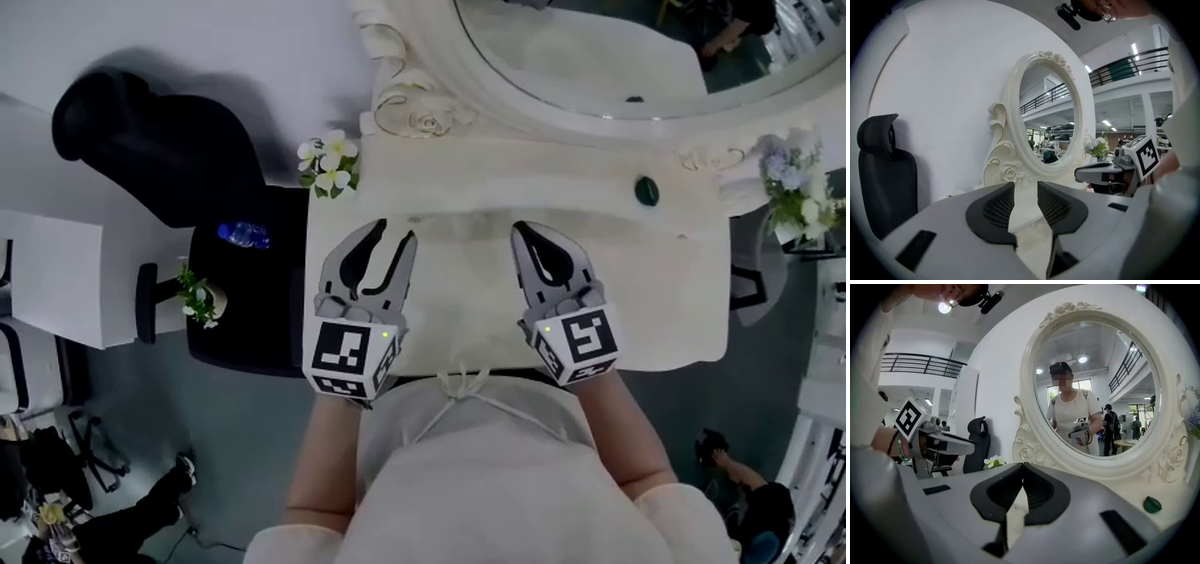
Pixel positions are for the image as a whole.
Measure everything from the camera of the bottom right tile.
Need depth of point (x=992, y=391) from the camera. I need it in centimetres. Around 69.3 cm
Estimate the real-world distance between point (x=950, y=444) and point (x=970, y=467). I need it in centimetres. Around 70.1 cm
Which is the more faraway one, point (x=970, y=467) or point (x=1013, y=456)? Point (x=970, y=467)
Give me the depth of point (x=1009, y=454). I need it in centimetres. Around 51.3 cm
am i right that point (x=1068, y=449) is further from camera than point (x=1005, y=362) No
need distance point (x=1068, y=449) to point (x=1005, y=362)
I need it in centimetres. Around 75.2 cm
